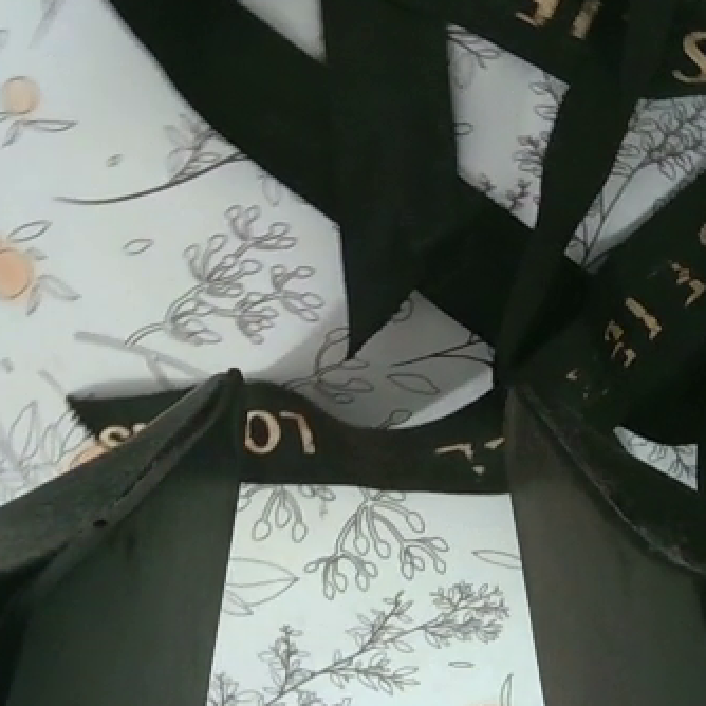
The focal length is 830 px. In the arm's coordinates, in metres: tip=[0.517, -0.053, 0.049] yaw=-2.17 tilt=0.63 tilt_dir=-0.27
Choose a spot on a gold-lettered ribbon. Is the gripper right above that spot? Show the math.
Gold-lettered ribbon: pixel (400, 210)
Spot straight below the gripper: (411, 337)
Error right in the picture ≈ -0.002 m
Error up in the picture ≈ 0.028 m
Picture right, in the arm's axes = (cos(yaw), sin(yaw)) = (cos(-2.17), sin(-2.17)) = (-0.564, -0.826)
Picture up, in the arm's axes = (-sin(yaw), cos(yaw)) = (0.826, -0.564)
Move = error right * picture right + error up * picture up = -0.002 * (-0.564, -0.826) + 0.028 * (0.826, -0.564) = (0.024, -0.014) m
Goal = tip + move = (0.517, -0.053) + (0.024, -0.014) = (0.541, -0.067) m
Length of the move = sqrt(0.024^2 + (-0.014)^2) = 0.028 m
Lined up (within 0.02 m)? 0.028 >= 0.02, so no
